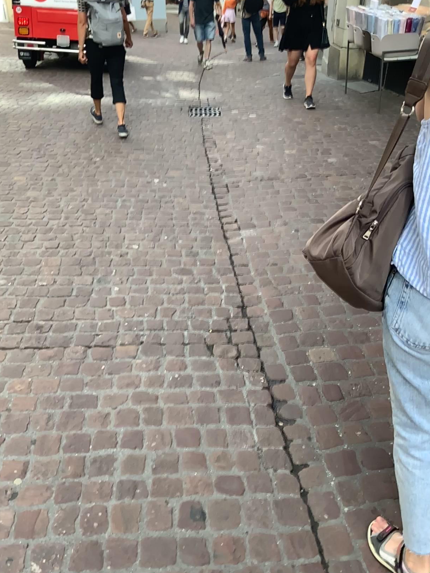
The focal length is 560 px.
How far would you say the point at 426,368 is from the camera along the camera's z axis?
3.96 ft

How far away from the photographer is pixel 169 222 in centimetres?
372

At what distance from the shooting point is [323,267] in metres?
1.18

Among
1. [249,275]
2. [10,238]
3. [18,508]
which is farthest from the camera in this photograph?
[10,238]

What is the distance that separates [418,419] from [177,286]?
1.82 metres

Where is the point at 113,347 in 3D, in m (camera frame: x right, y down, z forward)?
(-0.44, 0.27, 2.47)

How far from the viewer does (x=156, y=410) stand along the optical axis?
7.02ft

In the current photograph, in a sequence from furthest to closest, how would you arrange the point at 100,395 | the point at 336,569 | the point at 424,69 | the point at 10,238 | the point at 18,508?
the point at 10,238 → the point at 100,395 → the point at 18,508 → the point at 336,569 → the point at 424,69

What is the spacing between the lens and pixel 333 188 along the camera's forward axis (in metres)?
4.26

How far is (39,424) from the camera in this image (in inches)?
80.2

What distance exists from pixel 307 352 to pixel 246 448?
2.06 feet

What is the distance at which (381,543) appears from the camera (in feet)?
4.94

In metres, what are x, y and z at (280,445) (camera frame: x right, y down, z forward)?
(0.23, 0.57, 2.03)

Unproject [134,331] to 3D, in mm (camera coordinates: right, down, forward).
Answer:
(-367, 205, 2590)

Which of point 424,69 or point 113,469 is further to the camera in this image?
point 113,469

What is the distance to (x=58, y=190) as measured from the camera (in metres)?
4.10

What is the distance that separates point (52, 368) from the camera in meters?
2.32

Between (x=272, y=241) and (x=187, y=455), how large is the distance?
1812 mm

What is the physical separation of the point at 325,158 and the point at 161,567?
4.01 m

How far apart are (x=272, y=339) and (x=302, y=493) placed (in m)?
0.85

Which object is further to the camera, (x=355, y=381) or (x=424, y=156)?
(x=355, y=381)

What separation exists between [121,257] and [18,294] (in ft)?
2.13

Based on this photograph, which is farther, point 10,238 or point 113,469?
point 10,238
